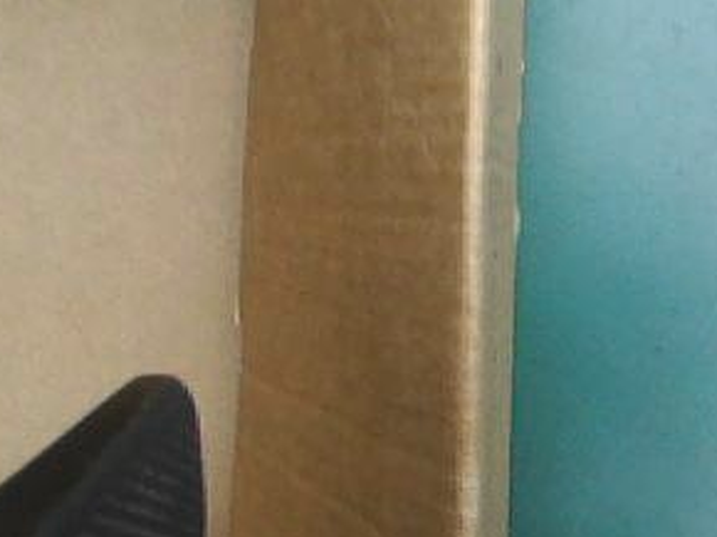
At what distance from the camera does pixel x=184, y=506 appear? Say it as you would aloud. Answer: twelve centimetres
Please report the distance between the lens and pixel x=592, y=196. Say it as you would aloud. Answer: twenty-seven centimetres
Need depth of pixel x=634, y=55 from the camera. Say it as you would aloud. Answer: twenty-seven centimetres
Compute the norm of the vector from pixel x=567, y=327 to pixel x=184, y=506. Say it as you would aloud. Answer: sixteen centimetres
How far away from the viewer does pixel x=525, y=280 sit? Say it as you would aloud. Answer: twenty-seven centimetres
